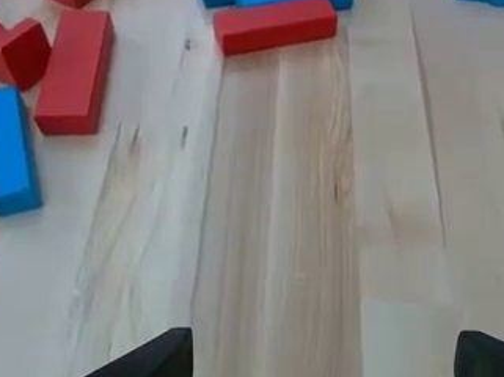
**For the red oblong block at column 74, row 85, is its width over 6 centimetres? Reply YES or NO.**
NO

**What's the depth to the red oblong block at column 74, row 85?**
0.278 metres

